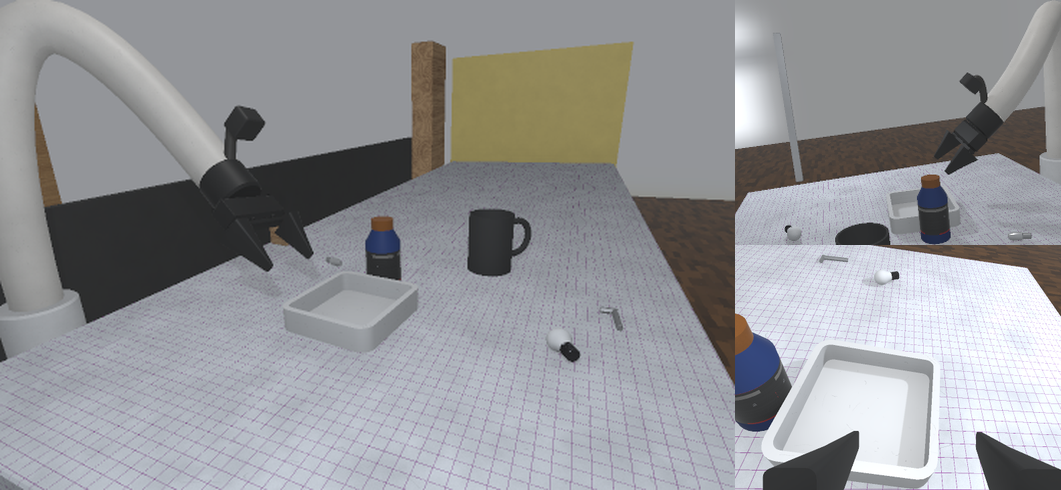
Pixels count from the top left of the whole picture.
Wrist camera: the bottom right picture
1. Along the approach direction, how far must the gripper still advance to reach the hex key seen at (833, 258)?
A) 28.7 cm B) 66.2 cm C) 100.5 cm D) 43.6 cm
A
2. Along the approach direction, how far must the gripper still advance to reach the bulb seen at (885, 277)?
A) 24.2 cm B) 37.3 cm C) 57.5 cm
A
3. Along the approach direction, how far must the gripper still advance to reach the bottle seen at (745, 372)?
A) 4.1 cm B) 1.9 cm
B
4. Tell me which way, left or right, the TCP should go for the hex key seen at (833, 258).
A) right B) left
B
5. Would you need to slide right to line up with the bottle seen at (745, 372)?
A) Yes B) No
B
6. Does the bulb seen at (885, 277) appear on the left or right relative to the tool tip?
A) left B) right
A
